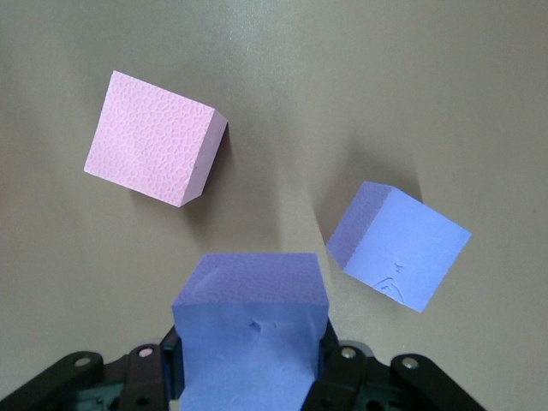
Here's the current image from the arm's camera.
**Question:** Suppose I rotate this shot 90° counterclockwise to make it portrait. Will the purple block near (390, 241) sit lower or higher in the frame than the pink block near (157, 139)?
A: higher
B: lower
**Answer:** A

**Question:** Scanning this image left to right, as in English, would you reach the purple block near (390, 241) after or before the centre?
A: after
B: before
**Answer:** A

